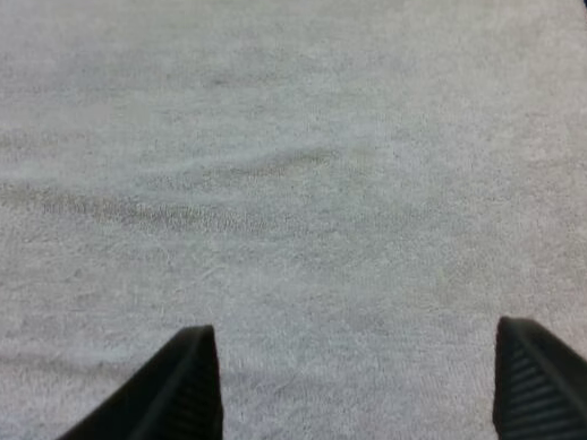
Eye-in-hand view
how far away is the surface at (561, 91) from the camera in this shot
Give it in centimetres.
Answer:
approximately 48.7 cm
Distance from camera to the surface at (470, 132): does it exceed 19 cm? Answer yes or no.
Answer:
yes
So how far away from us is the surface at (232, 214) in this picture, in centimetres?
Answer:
approximately 43.8 cm
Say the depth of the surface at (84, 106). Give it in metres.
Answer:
approximately 0.527 m
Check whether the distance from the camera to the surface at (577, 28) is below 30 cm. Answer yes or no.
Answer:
no
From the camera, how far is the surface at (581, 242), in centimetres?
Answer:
approximately 39.7 cm
